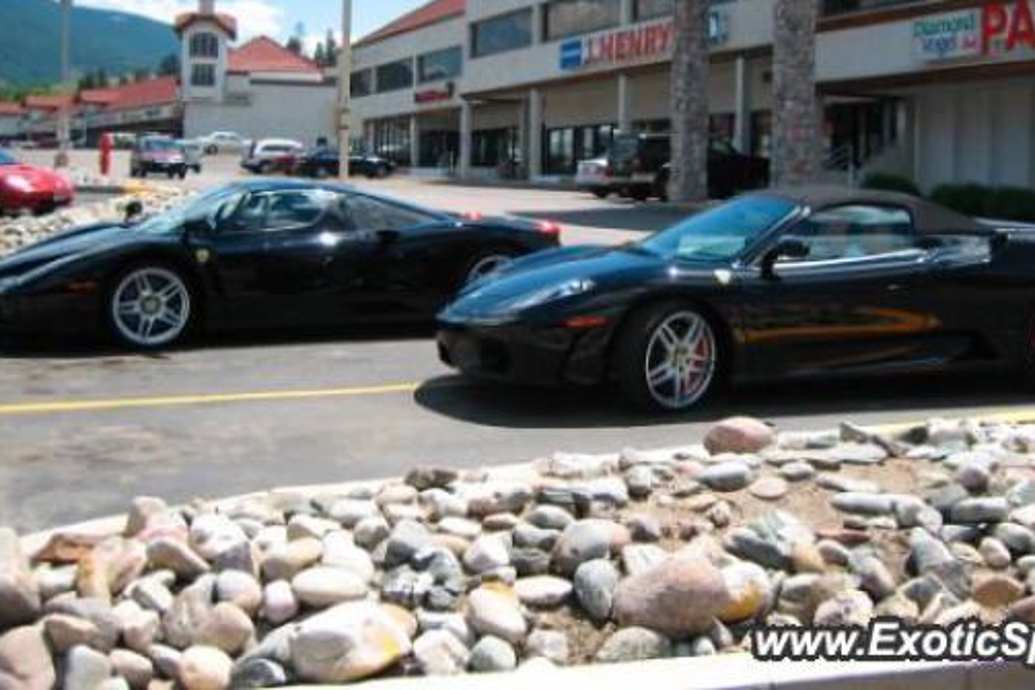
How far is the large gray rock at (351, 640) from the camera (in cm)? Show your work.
Edge pixels: (287, 651), (416, 629)
Physical size ≈ 33.9 cm
Apparent size = sqrt((416 - 287)^2 + (651 - 629)^2) = 131 px
Focal length ≈ 1260 px
Depth = focal length * physical size / apparent size = 1260 * 33.9 / 131 = 326.1 cm
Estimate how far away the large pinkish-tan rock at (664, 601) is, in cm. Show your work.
Edge pixels: (614, 595), (729, 595)
Physical size ≈ 33.2 cm
Apparent size = 729 - 614 = 115 px
Depth = focal length * physical size / apparent size = 1260 * 33.2 / 115 = 363.8 cm
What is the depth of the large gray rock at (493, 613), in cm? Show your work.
Edge pixels: (465, 614), (526, 614)
Physical size ≈ 17.3 cm
Apparent size = 526 - 465 = 61 px
Depth = focal length * physical size / apparent size = 1260 * 17.3 / 61 = 357.3 cm
